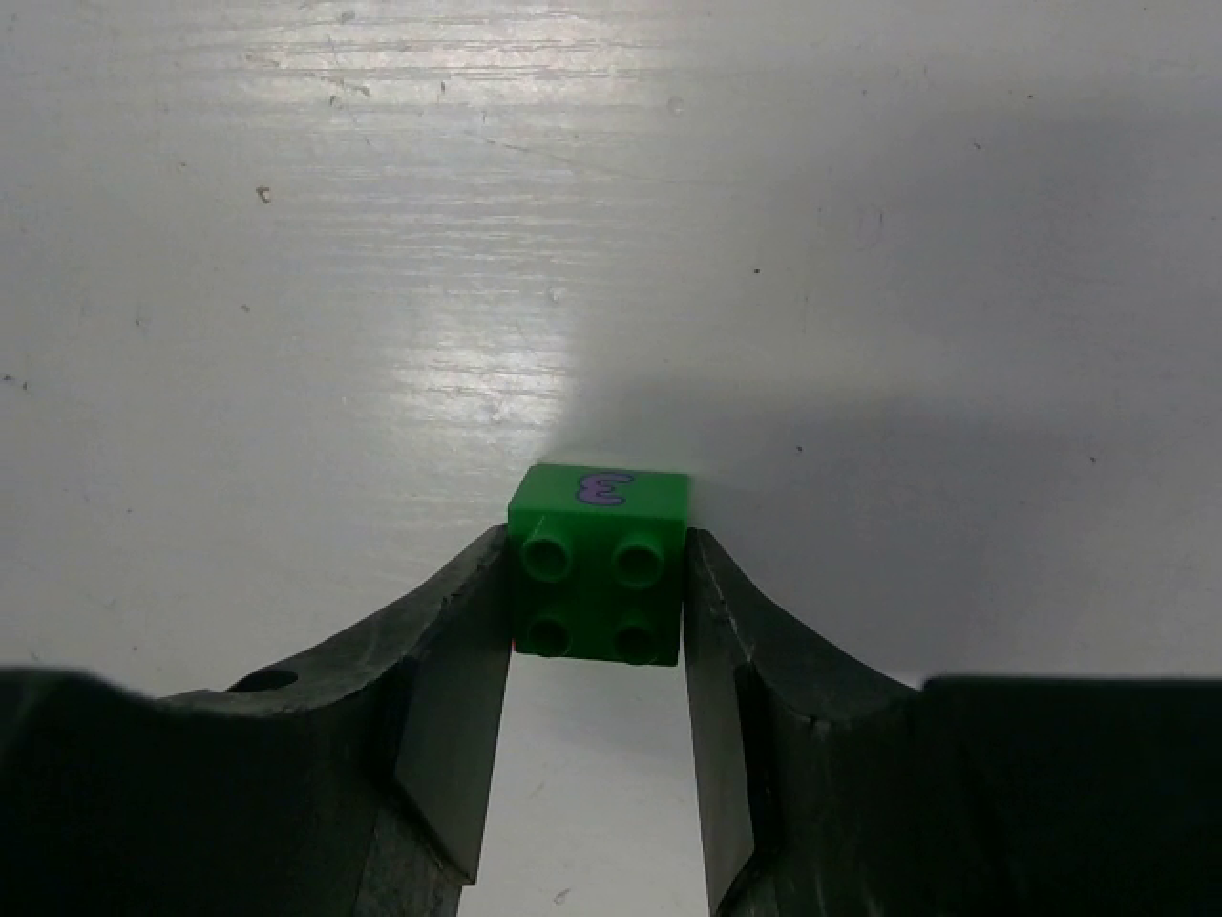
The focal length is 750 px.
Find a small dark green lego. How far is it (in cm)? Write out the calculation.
Location: (596, 533)
Endpoints: (588, 658), (601, 468)
Apparent size = sqrt((601 - 588)^2 + (658 - 468)^2) = 190 px
Actual size ≈ 3.5 cm
Distance = focal length * actual size / apparent size = 750 * 3.5 / 190 = 13.8 cm
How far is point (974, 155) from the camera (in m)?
0.116
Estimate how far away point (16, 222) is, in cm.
14.4
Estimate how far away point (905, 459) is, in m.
0.136
